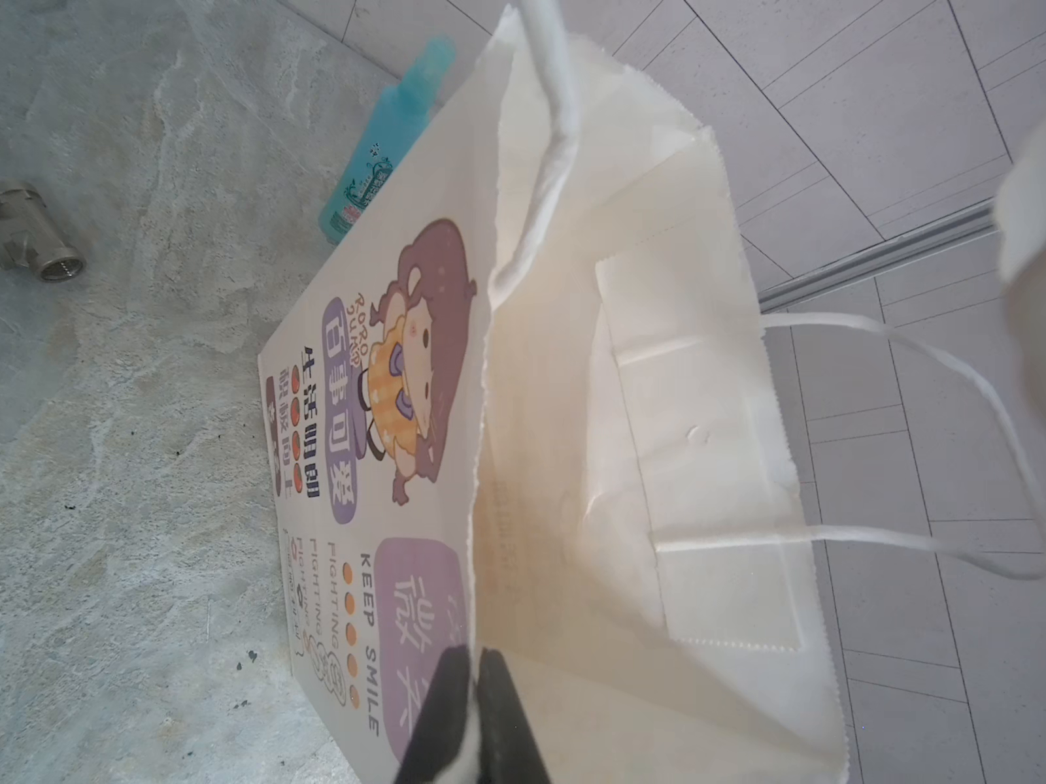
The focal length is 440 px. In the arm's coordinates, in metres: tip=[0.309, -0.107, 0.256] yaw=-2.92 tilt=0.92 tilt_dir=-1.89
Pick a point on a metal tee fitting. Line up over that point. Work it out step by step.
Metal tee fitting: pixel (29, 230)
Where the gripper would land: (254, 590)
Error right in the picture ≈ -0.142 m
Error up in the picture ≈ 0.185 m
Picture right, in the arm's axes = (cos(yaw), sin(yaw)) = (cos(-2.92), sin(-2.92)) = (-0.976, -0.220)
Picture up, in the arm's axes = (-sin(yaw), cos(yaw)) = (0.220, -0.976)
Move = error right × picture right + error up × picture up = -0.142 × (-0.976, -0.220) + 0.185 × (0.220, -0.976) = (0.179, -0.149) m
Goal = tip + move = (0.309, -0.107) + (0.179, -0.149) = (0.488, -0.256) m
Length of the move = √(0.179² + (-0.149)²) = 0.233 m
Already lined up (within 0.02 m)? 0.233 ≥ 0.02, so no
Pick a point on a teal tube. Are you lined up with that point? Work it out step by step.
Teal tube: pixel (395, 136)
Where the gripper would land: (254, 590)
Error right in the picture ≈ 0.028 m
Error up in the picture ≈ 0.253 m
Picture right, in the arm's axes = (cos(yaw), sin(yaw)) = (cos(-2.92), sin(-2.92)) = (-0.976, -0.220)
Picture up, in the arm's axes = (-sin(yaw), cos(yaw)) = (0.220, -0.976)
Move = error right × picture right + error up × picture up = 0.028 × (-0.976, -0.220) + 0.253 × (0.220, -0.976) = (0.028, -0.253) m
Goal = tip + move = (0.309, -0.107) + (0.028, -0.253) = (0.337, -0.360) m
Length of the move = √(0.028² + (-0.253)²) = 0.255 m
Lined up (within 0.02 m)? 0.255 ≥ 0.02, so no
